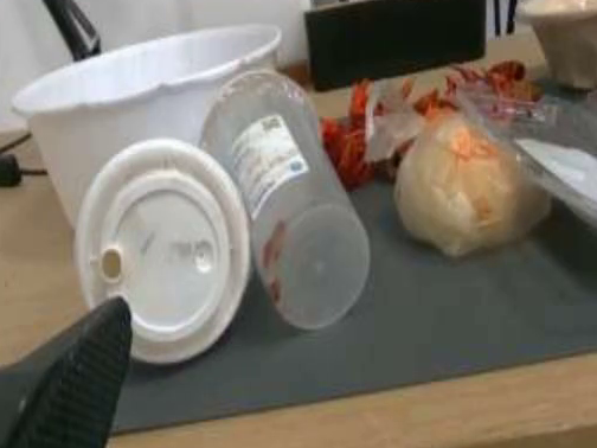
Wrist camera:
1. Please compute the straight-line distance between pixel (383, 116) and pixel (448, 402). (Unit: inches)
5.6 in
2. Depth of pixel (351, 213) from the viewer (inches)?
11.3 in
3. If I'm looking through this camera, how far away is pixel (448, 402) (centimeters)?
23.9 cm
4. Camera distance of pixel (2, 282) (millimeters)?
426 mm
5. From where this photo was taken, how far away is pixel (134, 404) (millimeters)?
275 mm
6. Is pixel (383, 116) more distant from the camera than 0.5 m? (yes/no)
No
